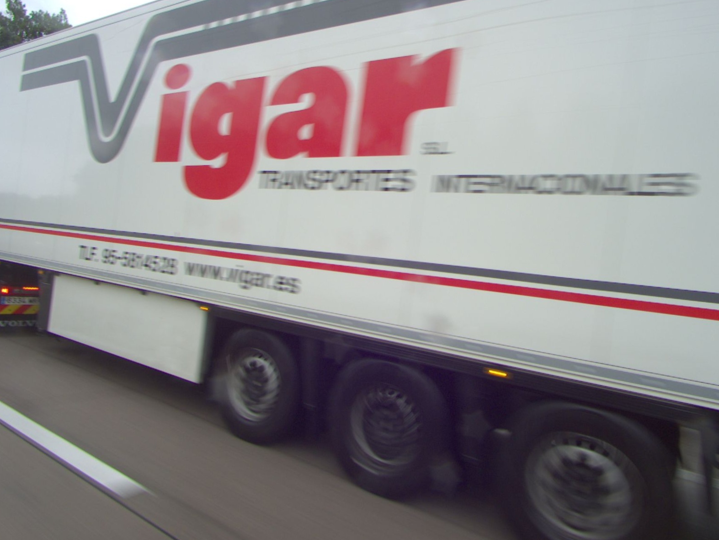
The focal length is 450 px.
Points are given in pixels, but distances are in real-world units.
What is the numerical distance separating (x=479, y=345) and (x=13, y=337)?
5162 millimetres

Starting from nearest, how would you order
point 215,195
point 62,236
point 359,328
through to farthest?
point 359,328
point 215,195
point 62,236

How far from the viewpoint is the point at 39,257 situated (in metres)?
6.06

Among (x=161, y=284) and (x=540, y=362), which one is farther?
(x=161, y=284)

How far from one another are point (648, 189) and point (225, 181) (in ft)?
10.7

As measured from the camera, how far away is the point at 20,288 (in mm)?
6284

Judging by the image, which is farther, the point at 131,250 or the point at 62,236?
the point at 62,236

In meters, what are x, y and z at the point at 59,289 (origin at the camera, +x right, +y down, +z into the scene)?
(-3.11, 0.20, 4.86)

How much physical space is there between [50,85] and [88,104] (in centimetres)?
97

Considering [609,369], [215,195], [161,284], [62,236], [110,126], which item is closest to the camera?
[609,369]

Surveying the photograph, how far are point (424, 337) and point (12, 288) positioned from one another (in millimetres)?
4773

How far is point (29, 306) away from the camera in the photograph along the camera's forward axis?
20.4ft

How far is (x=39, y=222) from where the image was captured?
606 centimetres

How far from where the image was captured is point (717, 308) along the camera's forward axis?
2.10 meters

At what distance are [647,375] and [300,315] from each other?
7.52ft

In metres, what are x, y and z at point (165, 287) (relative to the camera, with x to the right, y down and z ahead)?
(-1.85, 0.16, 4.42)

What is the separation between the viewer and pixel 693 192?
2.21m

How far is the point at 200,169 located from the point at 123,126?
4.72 ft

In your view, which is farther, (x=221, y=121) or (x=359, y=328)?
(x=221, y=121)

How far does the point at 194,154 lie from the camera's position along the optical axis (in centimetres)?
437

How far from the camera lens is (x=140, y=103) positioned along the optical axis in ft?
16.1

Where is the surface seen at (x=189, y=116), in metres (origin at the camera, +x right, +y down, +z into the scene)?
(-1.61, -1.40, 4.45)

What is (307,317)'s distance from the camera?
343 centimetres
